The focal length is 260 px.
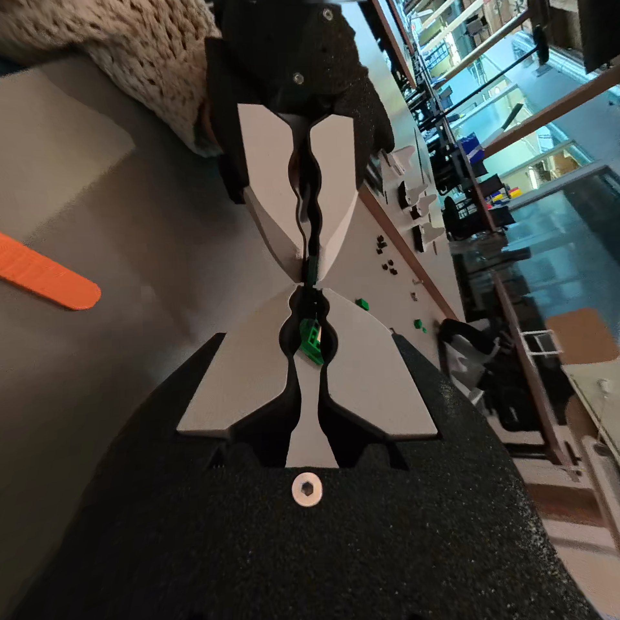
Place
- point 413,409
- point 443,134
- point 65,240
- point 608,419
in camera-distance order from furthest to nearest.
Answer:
point 443,134 → point 608,419 → point 65,240 → point 413,409

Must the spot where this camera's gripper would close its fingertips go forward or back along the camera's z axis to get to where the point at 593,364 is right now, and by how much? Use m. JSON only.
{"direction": "forward", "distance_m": 0.217}

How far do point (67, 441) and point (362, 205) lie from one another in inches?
17.71

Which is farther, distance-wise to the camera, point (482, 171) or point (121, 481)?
point (482, 171)

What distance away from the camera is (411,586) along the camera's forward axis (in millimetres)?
39

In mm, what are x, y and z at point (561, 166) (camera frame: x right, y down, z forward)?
(4638, -2645, 4805)

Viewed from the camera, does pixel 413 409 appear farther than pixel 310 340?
No

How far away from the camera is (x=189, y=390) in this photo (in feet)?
0.24

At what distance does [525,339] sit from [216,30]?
2111mm

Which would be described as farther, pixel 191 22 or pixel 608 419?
pixel 608 419

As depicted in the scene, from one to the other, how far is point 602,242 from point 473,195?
2.51 m

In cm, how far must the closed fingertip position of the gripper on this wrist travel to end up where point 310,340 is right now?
8.2

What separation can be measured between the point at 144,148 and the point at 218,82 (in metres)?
0.08

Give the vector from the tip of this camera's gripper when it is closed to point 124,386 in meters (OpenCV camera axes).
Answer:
(-0.090, 0.047, -0.017)

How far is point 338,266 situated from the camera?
319 mm

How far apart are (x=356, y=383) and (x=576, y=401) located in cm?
44.9

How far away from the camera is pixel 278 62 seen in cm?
13.1

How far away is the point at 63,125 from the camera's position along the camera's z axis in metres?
0.14

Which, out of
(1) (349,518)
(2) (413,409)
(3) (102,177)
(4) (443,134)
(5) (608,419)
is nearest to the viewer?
(1) (349,518)

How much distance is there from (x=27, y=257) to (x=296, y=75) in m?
0.15

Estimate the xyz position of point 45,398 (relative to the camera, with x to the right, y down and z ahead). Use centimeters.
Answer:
(-10.7, 3.6, 10.5)

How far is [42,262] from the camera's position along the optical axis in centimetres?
11.3

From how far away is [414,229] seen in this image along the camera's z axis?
567 millimetres

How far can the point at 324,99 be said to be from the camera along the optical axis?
0.467 ft

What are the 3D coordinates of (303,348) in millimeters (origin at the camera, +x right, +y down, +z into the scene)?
(-5, 33, 220)

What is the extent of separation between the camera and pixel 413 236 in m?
0.56

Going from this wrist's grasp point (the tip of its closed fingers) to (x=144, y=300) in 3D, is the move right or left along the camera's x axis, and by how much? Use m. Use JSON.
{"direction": "left", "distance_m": 0.092}
